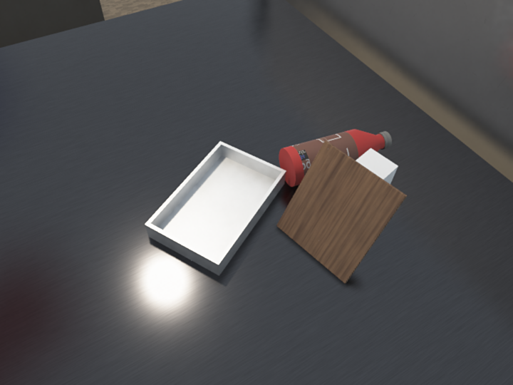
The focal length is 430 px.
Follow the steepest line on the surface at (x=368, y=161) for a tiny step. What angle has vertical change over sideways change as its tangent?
0 deg

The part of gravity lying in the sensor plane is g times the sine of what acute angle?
38 deg

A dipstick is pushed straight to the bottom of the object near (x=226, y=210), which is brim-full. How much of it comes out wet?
0.03 meters

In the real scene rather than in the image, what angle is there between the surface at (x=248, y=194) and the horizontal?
0 deg

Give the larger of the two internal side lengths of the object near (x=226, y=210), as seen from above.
0.19 meters

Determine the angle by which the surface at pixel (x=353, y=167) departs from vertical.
34 deg

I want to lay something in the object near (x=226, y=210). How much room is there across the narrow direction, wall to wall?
0.12 meters

